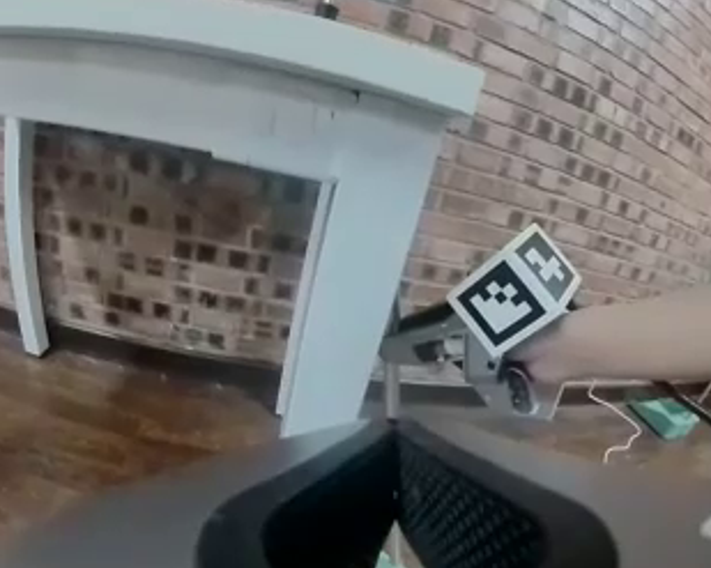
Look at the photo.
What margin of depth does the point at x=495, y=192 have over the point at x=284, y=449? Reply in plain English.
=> Around 71.9 cm, I think.
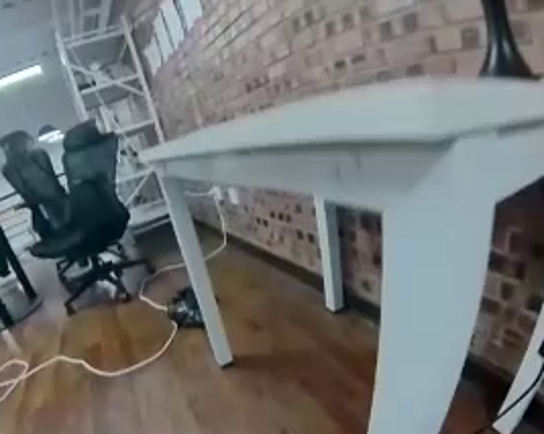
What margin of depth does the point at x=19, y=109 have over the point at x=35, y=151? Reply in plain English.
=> Around 215.4 cm, I think.
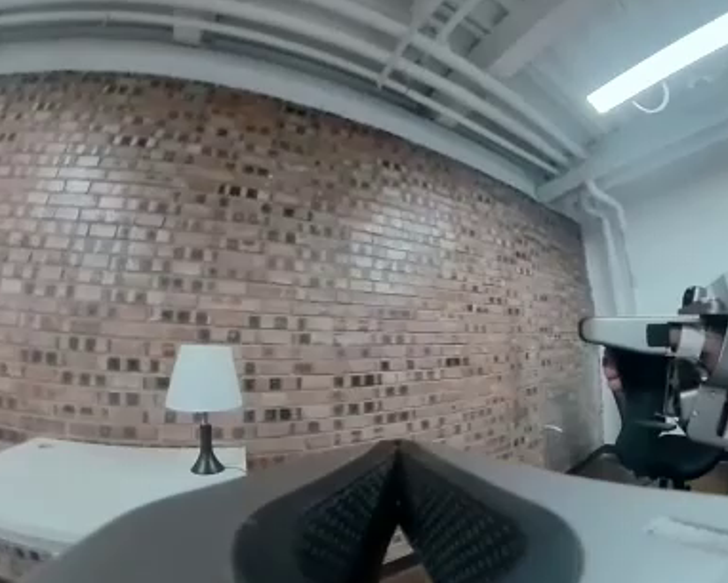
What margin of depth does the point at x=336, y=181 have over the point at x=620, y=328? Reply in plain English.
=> Around 121.9 cm, I think.
